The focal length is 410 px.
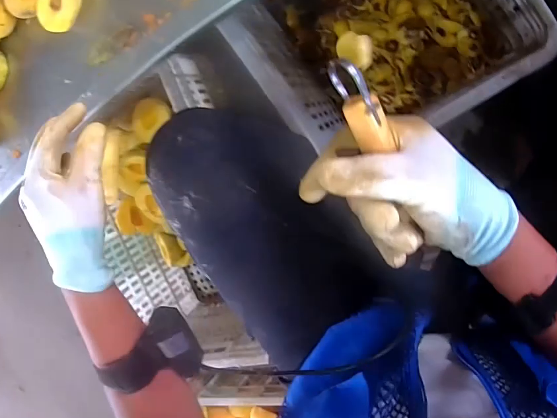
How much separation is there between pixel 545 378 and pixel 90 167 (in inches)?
14.57

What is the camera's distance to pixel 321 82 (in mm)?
705

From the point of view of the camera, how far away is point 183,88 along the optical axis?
0.572 metres

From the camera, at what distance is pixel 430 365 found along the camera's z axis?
0.305 meters

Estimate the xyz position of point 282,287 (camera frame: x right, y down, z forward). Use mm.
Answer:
(4, 76, 391)

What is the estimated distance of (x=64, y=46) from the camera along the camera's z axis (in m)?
0.440

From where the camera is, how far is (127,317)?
343 mm

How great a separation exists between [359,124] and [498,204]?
4.24 inches

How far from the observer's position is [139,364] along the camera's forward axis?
1.069 feet

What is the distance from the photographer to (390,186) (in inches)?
9.34

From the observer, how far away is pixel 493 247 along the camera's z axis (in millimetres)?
250

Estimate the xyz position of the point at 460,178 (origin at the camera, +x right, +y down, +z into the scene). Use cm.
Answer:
(11.5, -2.1, 23.8)

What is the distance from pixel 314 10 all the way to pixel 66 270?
0.618 m

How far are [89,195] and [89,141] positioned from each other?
0.046 meters

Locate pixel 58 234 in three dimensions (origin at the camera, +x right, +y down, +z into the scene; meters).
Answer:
(-0.173, 0.017, 0.288)

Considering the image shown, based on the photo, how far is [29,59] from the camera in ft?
1.580
